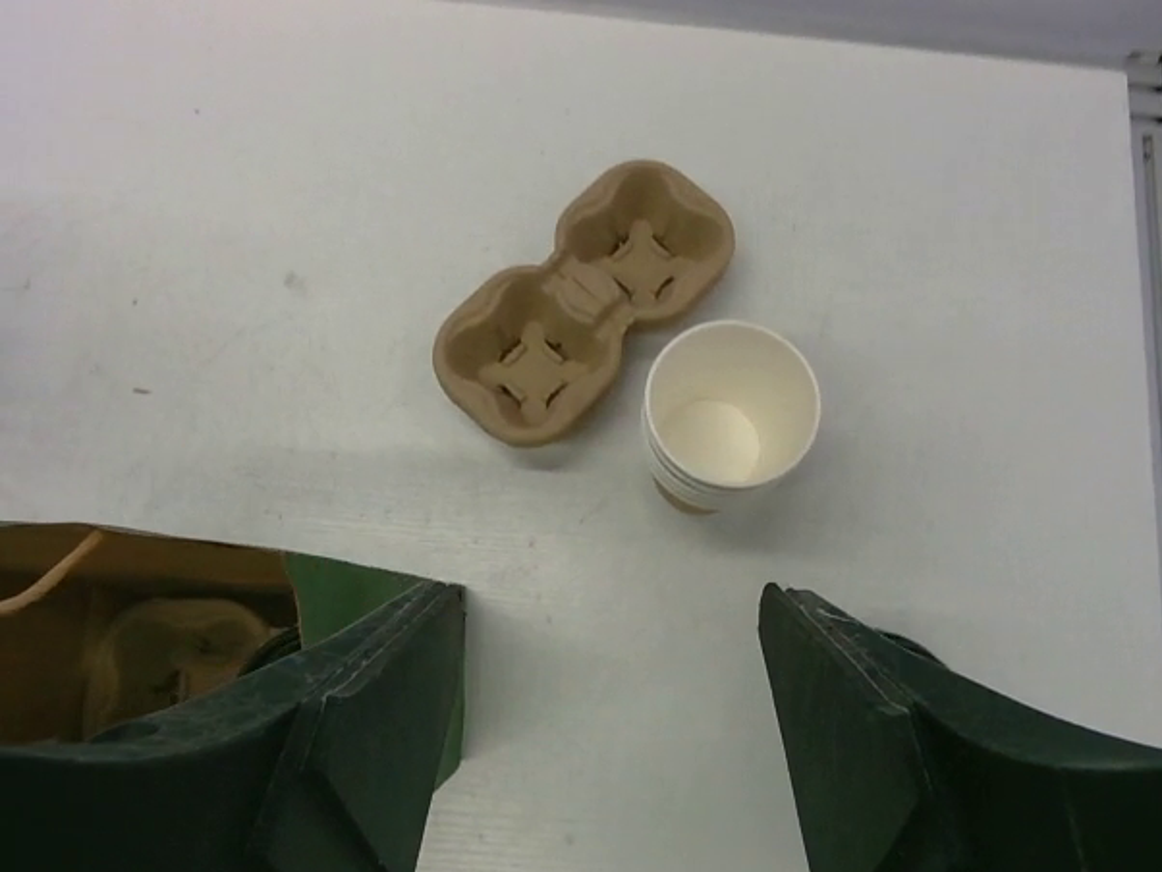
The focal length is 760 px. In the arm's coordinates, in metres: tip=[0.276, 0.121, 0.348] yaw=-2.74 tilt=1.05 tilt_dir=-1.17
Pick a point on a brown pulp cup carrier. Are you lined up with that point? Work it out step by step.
Brown pulp cup carrier: pixel (585, 301)
Spot straight below the gripper: (604, 585)
Error right in the image ≈ -0.012 m
Error up in the image ≈ 0.176 m
Image right, in the arm's axes = (cos(yaw), sin(yaw)) = (cos(-2.74), sin(-2.74)) = (-0.920, -0.391)
Image up, in the arm's axes = (-sin(yaw), cos(yaw)) = (0.391, -0.920)
Move = error right × image right + error up × image up = -0.012 × (-0.920, -0.391) + 0.176 × (0.391, -0.920) = (0.080, -0.157) m
Target = tip + move = (0.276, 0.121) + (0.080, -0.157) = (0.356, -0.036) m
Length of the move = √(0.080² + (-0.157)²) = 0.176 m
Lined up (within 0.02 m)? 0.176 ≥ 0.02, so no
